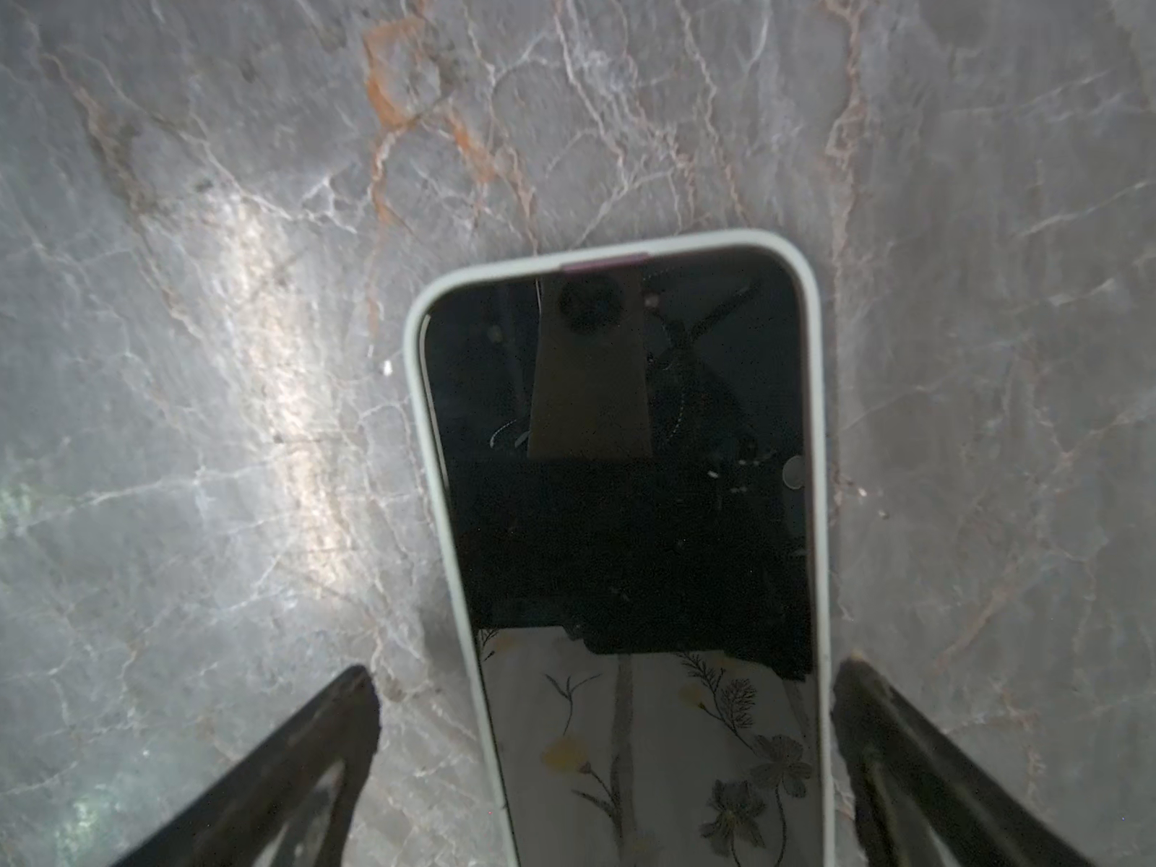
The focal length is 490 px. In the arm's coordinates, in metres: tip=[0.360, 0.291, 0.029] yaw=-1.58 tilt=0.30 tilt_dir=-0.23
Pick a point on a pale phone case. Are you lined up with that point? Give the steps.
Pale phone case: at (818, 420)
Where the gripper would land: (593, 640)
Offset right in the picture ≈ 0.048 m
Offset up in the picture ≈ 0.047 m
Picture right, in the arm's axes = (cos(yaw), sin(yaw)) = (cos(-1.58), sin(-1.58)) = (-0.009, -1.000)
Picture up, in the arm's axes = (-sin(yaw), cos(yaw)) = (1.000, -0.009)
Move = offset right · picture right + offset up · picture up = 0.048 · (-0.009, -1.000) + 0.047 · (1.000, -0.009) = (0.047, -0.048) m
Goal = tip + move = (0.360, 0.291) + (0.047, -0.048) = (0.407, 0.243) m
Length of the move = √(0.047² + (-0.048)²) = 0.067 m
Lined up (within 0.02 m)? 0.067 ≥ 0.02, so no
